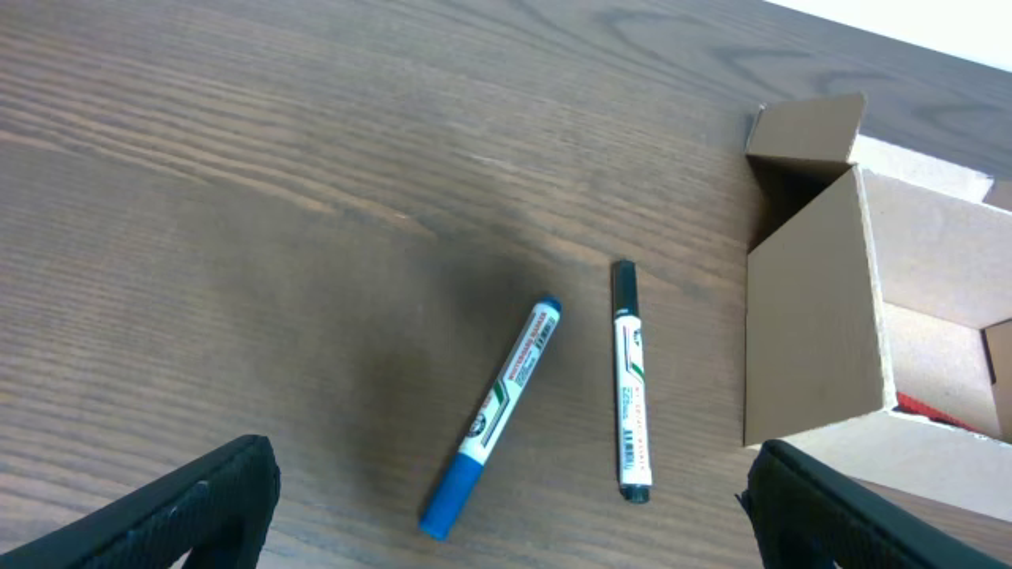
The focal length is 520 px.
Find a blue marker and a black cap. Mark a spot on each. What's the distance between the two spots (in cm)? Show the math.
Blue marker: pixel (462, 476), depth ~ 24.8 cm
Black cap: pixel (623, 271), depth ~ 31.9 cm
Gap across the image ~ 13.8 cm
Depth gap = 31.9 - 24.8 = 7.1 cm
Total distance = sqrt(gap across the image**2 + depth gap**2) = sqrt(13.8**2 + 7.1**2) = 15.5 cm
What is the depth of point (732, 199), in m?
0.378
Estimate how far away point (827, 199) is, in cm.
28.8
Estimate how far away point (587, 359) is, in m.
0.301
